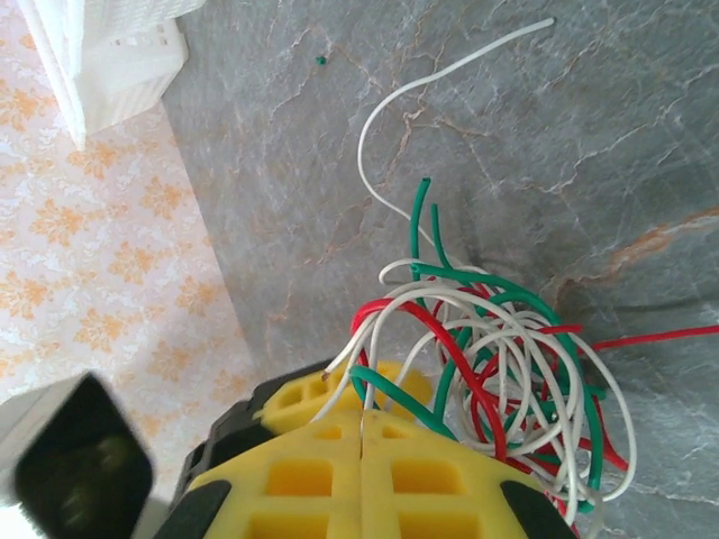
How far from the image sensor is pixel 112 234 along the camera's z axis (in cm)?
55.9

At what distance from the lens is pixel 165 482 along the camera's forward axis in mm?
589

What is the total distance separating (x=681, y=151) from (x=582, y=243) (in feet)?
0.130

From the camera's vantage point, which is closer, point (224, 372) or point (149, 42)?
point (149, 42)

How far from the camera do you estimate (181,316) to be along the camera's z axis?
60.1 cm

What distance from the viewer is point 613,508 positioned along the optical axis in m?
0.168

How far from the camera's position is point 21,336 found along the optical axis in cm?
51.0

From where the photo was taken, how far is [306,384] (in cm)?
16.9

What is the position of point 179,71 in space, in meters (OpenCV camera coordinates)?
(-0.176, -0.185, 0.414)

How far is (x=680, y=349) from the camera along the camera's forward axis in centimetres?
12.8

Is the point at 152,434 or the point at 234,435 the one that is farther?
the point at 152,434

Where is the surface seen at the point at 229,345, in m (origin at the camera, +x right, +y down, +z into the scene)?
(-0.194, 0.115, 0.634)

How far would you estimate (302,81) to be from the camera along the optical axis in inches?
9.93

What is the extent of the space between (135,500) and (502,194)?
157mm

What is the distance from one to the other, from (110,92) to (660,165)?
398 mm

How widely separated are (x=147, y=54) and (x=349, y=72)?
0.819 feet

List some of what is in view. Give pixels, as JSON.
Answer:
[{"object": "cables", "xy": [494, 372]}]

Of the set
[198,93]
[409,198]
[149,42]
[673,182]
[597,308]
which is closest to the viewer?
[673,182]
